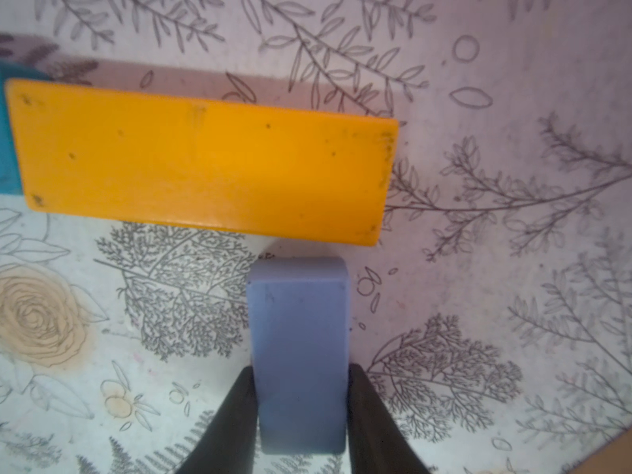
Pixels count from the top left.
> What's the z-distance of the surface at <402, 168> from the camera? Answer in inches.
3.1 in from the camera.
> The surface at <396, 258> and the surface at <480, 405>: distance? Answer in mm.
67 mm
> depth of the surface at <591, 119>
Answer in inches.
Maybe 3.0 in.
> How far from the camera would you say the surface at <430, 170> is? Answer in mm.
I'd estimate 79 mm.
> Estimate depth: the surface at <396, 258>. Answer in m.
Estimated at 0.087 m.
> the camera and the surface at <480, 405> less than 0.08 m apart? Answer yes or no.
no
